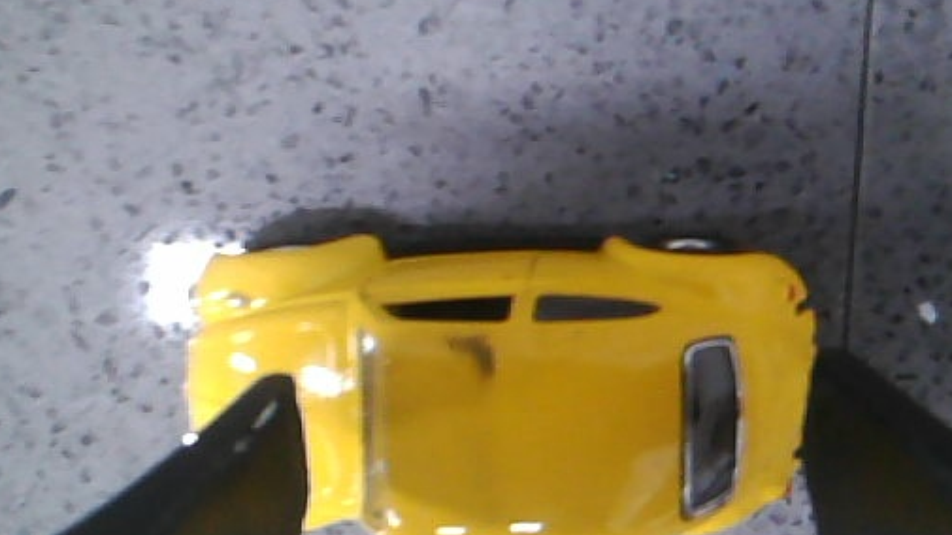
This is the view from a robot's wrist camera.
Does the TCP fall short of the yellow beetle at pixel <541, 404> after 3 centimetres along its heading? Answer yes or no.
no
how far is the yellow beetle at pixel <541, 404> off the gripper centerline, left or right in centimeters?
left 0.4 centimetres
